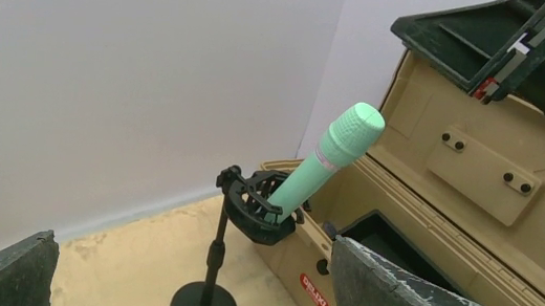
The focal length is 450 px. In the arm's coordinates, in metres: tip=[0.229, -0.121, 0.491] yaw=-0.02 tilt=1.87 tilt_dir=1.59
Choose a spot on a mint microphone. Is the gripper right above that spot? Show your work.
Mint microphone: pixel (323, 160)
Going straight down, the gripper lands: below the image
Offset right in the image ≈ 0.138 m
Offset up in the image ≈ 0.295 m
Image right, in the arm's axes = (cos(yaw), sin(yaw)) = (cos(-0.02), sin(-0.02)) = (1.000, -0.020)
Image up, in the arm's axes = (-sin(yaw), cos(yaw)) = (0.020, 1.000)
Move = offset right × image right + offset up × image up = 0.138 × (1.000, -0.020) + 0.295 × (0.020, 1.000) = (0.144, 0.292) m
Goal = tip + move = (0.229, -0.121) + (0.144, 0.292) = (0.373, 0.171) m
Distance to move = √(0.144² + 0.292²) = 0.326 m
Lined up (within 0.02 m)? 0.326 ≥ 0.02, so no
